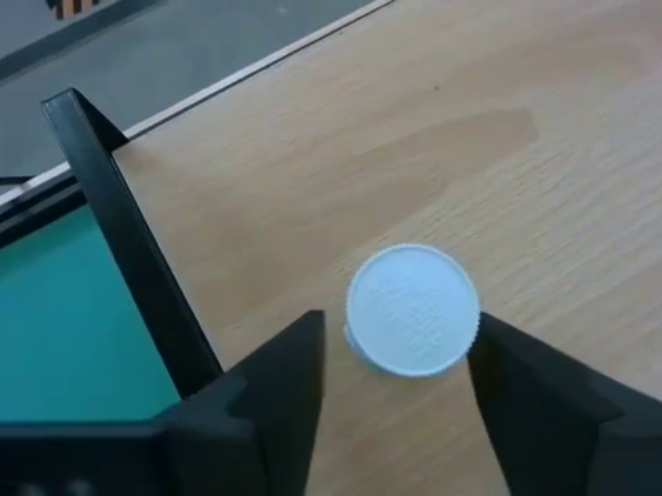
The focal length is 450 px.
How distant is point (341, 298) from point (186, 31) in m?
1.434

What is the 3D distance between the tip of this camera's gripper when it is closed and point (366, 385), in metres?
0.034

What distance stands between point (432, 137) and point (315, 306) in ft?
0.234

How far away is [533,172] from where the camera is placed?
0.485 feet

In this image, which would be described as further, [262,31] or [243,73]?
[262,31]

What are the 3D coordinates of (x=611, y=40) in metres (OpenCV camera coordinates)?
(0.104, -0.077, 0.159)

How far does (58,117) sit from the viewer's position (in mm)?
143

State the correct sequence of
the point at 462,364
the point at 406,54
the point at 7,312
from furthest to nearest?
the point at 7,312, the point at 406,54, the point at 462,364

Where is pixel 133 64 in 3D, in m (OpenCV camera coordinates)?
(-0.572, -0.534, 1.326)

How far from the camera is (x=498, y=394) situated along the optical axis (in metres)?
0.085

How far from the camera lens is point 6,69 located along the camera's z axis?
1356 mm

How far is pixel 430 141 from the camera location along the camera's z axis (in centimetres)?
15.5

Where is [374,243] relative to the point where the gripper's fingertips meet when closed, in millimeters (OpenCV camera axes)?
(-2, -22, 38)

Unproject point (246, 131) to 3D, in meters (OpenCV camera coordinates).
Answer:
(-0.030, -0.041, 0.161)

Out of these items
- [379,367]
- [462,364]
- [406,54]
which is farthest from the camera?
[406,54]

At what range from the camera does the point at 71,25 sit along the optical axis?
4.524 ft

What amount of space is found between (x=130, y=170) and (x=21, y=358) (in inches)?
8.42

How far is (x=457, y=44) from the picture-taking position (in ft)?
0.537

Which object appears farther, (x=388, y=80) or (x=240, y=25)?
(x=240, y=25)

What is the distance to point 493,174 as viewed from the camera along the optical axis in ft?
0.489

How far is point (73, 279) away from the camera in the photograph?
1.014 ft

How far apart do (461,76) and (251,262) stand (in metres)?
0.100

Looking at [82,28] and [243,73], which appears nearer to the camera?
[243,73]

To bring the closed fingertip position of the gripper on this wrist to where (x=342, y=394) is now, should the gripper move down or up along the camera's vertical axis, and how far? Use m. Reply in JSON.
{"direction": "down", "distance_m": 0.024}

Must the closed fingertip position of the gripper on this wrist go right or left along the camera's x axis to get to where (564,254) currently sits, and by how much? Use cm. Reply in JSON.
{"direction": "right", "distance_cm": 5.9}

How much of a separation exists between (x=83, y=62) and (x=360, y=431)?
5.030 feet

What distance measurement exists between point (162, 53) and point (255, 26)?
0.283m
